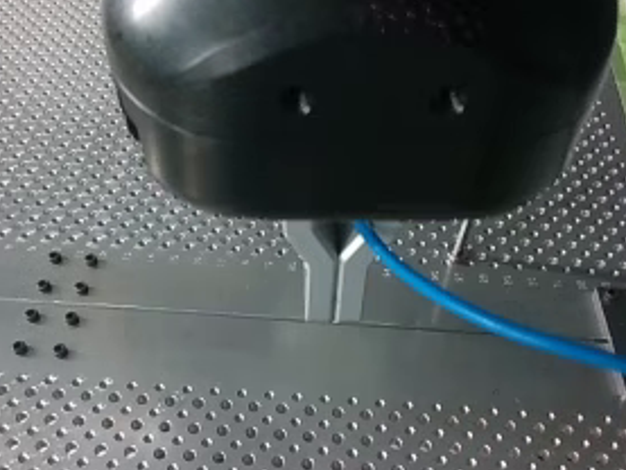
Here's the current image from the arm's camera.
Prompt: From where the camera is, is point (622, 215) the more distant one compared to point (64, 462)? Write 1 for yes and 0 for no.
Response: 1

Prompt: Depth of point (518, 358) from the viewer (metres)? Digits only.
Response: 0.524

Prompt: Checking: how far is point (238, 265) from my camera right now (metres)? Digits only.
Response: 0.573

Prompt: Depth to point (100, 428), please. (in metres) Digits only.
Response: 0.464

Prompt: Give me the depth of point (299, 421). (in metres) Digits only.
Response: 0.479

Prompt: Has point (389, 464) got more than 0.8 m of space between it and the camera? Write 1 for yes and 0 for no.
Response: 0

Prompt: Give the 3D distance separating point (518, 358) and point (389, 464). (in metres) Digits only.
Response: 0.137

